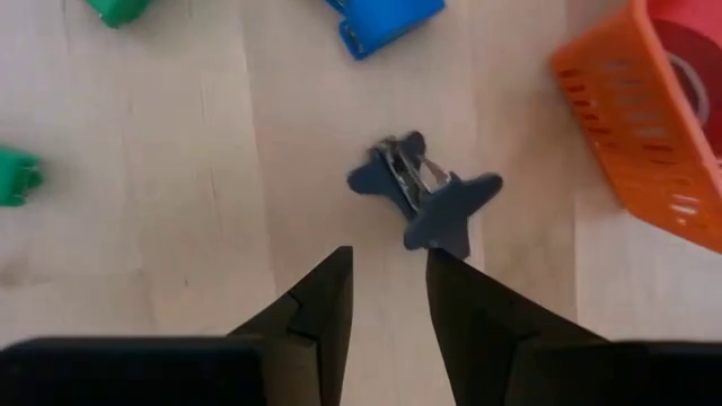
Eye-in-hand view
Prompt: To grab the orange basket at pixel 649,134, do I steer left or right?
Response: right

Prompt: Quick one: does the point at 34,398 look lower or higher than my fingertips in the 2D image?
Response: lower

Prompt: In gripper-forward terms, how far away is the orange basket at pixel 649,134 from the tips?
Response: around 3.4 cm

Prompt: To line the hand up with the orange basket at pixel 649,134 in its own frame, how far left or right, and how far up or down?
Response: right 9.3 cm / up 3.3 cm

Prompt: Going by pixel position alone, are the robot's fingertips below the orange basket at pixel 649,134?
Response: yes

